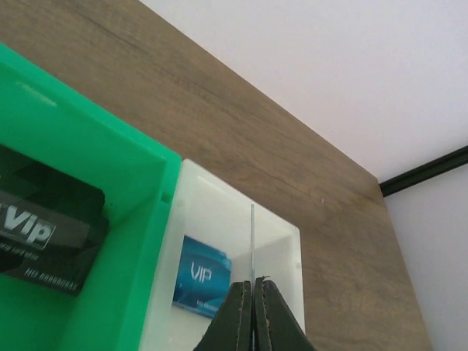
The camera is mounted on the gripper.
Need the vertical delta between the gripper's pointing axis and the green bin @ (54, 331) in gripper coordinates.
Down 76 millimeters.
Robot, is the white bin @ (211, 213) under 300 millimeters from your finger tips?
Yes.
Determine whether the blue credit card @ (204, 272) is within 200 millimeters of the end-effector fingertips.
Yes.
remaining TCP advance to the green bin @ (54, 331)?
51 millimeters.
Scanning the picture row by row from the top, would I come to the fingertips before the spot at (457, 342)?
Yes.
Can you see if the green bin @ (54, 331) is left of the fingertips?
Yes.
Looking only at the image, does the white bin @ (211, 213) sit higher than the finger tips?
Yes.
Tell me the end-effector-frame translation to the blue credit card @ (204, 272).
Left 39 millimeters, down 96 millimeters, forward 126 millimeters.
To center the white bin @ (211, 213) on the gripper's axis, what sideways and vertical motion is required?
Left 31 millimeters, down 41 millimeters.
